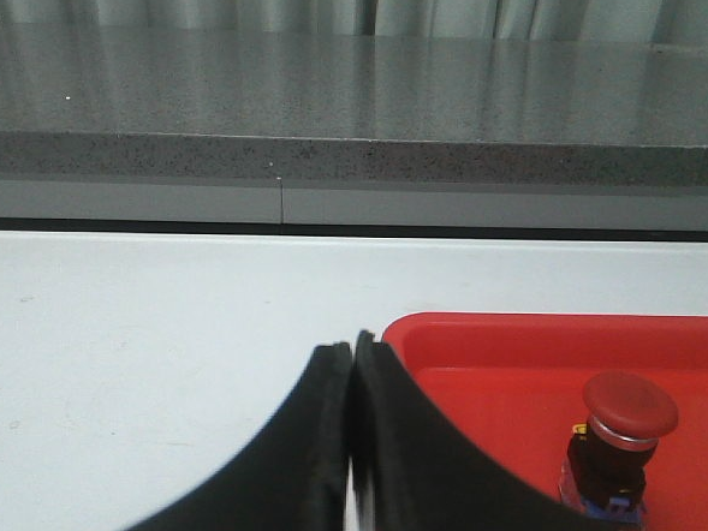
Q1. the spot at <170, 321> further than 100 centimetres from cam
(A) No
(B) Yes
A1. A

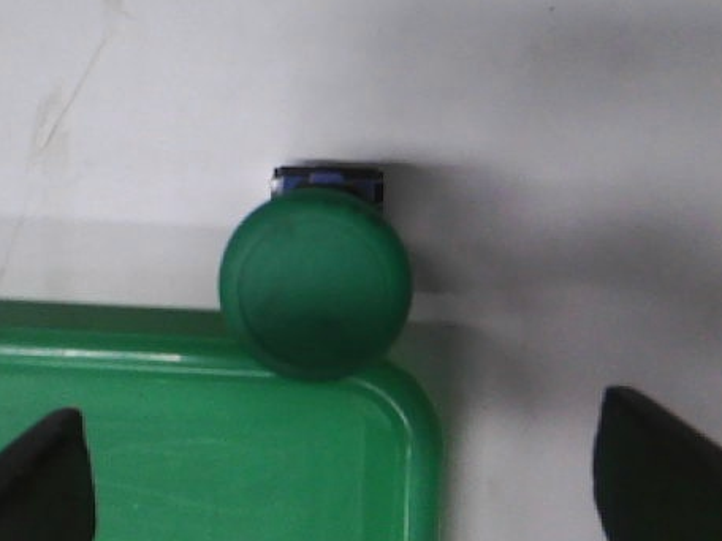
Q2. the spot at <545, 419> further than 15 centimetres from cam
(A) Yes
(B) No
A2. A

